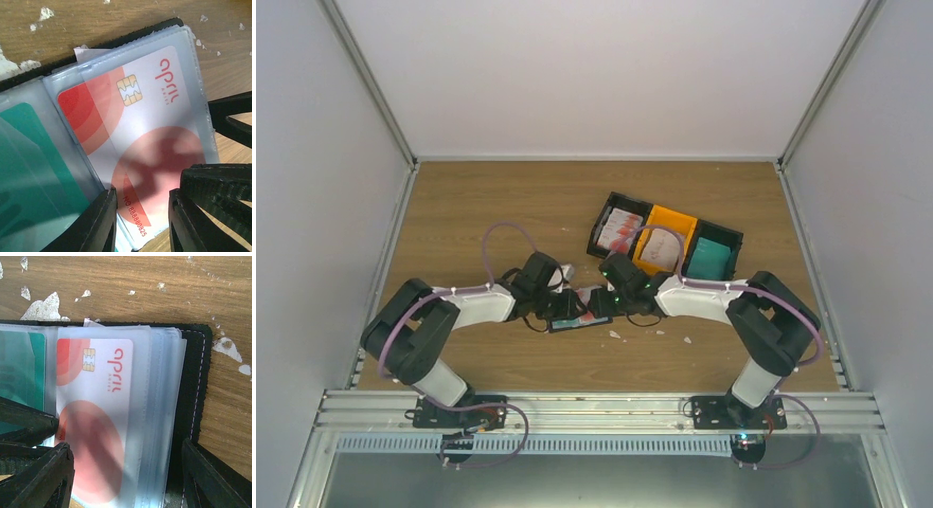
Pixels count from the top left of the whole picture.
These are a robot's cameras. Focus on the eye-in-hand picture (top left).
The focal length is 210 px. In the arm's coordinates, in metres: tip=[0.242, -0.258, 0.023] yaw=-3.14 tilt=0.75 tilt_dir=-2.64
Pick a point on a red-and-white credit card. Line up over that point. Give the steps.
Red-and-white credit card: pixel (137, 126)
Going straight down, the gripper lands at: (135, 198)
Gap right in the image: about -0.001 m
Gap up in the image: about 0.035 m
Image right, in the arm's axes = (cos(yaw), sin(yaw)) = (cos(-3.14), sin(-3.14)) = (-1.000, -0.002)
Image up, in the arm's axes = (-sin(yaw), cos(yaw)) = (0.002, -1.000)
Move = gap right * image right + gap up * image up = -0.001 * (-1.000, -0.002) + 0.035 * (0.002, -1.000) = (0.001, -0.035) m
Target = tip + move = (0.242, -0.258) + (0.001, -0.035) = (0.243, -0.293) m
Distance to move = sqrt(0.001^2 + (-0.035)^2) = 0.035 m
Already lined up (within 0.02 m)? 0.035 >= 0.02, so no
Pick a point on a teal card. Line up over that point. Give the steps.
Teal card: pixel (21, 158)
Going straight down, the gripper lands at: (135, 198)
Gap right in the image: about -0.046 m
Gap up in the image: about 0.028 m
Image right, in the arm's axes = (cos(yaw), sin(yaw)) = (cos(-3.14), sin(-3.14)) = (-1.000, -0.002)
Image up, in the arm's axes = (-sin(yaw), cos(yaw)) = (0.002, -1.000)
Move = gap right * image right + gap up * image up = -0.046 * (-1.000, -0.002) + 0.028 * (0.002, -1.000) = (0.046, -0.028) m
Target = tip + move = (0.242, -0.258) + (0.046, -0.028) = (0.288, -0.286) m
Distance to move = sqrt(0.046^2 + (-0.028)^2) = 0.054 m
Already lined up (within 0.02 m)? 0.054 >= 0.02, so no
